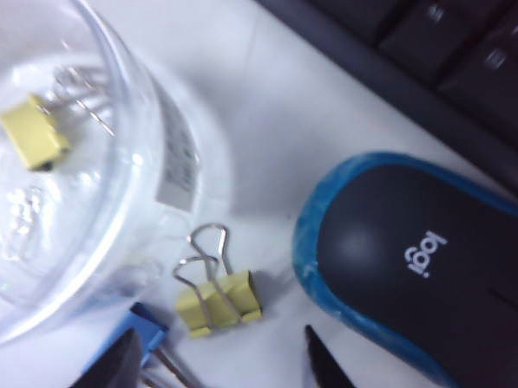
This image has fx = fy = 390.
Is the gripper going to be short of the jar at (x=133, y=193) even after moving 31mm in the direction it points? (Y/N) N
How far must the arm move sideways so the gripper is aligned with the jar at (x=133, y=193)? Looks like 0.021m left.
